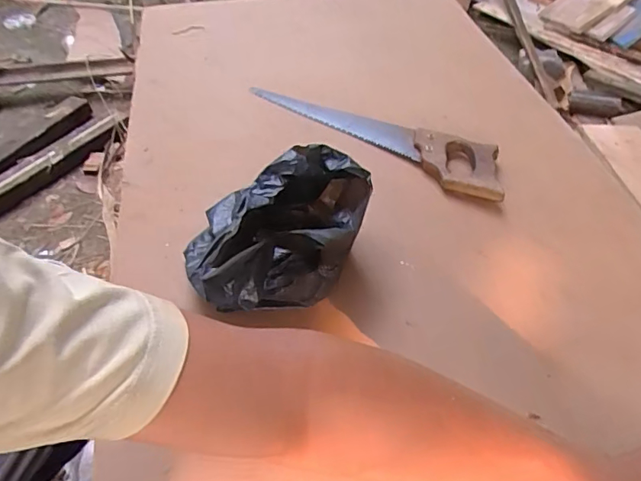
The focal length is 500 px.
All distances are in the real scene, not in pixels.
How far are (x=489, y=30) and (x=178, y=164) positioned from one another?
1.435 meters

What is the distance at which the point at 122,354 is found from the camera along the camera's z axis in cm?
23.0

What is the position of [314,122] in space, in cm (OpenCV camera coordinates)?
(-0.9, -18.0, 76.5)

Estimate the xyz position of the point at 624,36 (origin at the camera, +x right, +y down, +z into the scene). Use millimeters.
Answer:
(859, -576, 1412)

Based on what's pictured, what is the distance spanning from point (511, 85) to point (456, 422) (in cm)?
74.3

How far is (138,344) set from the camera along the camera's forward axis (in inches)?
9.24

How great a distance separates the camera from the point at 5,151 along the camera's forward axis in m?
1.201

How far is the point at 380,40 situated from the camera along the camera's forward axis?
0.943 metres

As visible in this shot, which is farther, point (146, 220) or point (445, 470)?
point (146, 220)

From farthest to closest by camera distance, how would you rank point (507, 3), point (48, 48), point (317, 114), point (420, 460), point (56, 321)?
point (507, 3) > point (48, 48) > point (317, 114) > point (420, 460) > point (56, 321)

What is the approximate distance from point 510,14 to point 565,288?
1416mm

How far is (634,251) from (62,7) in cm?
183.4

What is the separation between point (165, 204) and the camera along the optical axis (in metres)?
0.642

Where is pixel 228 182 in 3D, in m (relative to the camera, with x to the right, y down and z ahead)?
(-0.122, -0.077, 0.664)

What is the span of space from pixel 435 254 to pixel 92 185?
0.869 meters

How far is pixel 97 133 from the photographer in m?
1.176

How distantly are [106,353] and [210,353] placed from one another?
5.2 centimetres

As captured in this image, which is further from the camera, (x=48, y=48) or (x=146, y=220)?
(x=48, y=48)

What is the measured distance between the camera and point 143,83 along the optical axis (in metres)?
0.820

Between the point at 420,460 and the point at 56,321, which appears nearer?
the point at 56,321

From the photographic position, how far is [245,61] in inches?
33.89

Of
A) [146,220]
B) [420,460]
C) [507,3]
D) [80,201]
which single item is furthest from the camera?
[507,3]

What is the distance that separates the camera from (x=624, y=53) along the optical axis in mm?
1410
